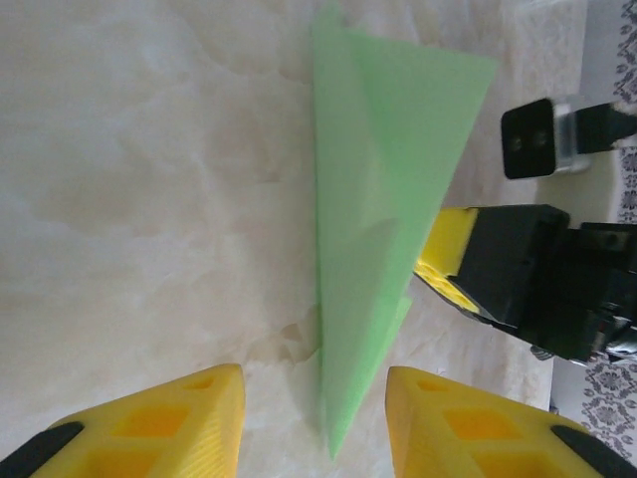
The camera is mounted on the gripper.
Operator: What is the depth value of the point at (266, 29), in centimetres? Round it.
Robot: ~15 cm
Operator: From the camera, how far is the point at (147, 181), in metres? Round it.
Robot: ~0.12 m
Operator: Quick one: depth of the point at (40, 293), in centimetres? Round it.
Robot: ~11 cm
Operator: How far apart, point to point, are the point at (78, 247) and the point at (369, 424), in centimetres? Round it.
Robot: ~19 cm
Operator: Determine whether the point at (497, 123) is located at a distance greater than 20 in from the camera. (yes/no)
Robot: no
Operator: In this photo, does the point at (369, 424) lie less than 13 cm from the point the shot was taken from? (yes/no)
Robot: no
